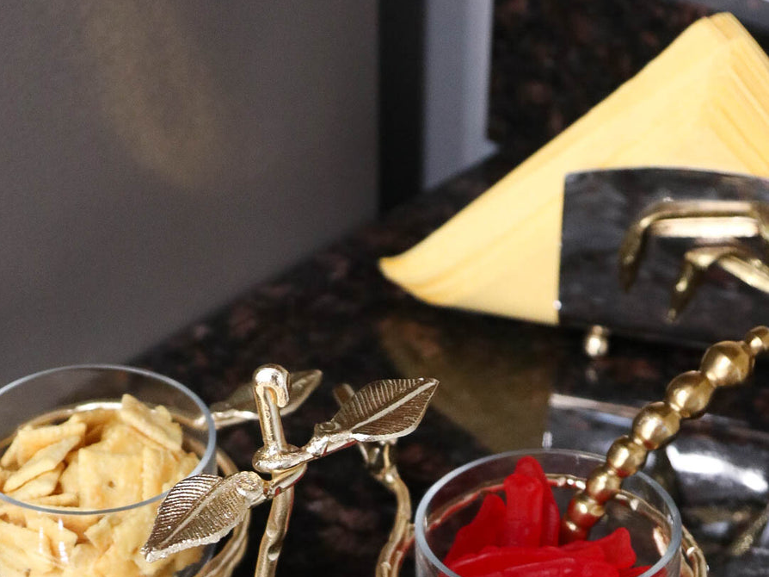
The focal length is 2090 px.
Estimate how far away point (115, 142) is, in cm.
104.8
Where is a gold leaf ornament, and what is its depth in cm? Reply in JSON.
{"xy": [374, 415], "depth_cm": 71.7}
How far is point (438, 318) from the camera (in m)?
1.099
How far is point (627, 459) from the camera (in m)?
0.826
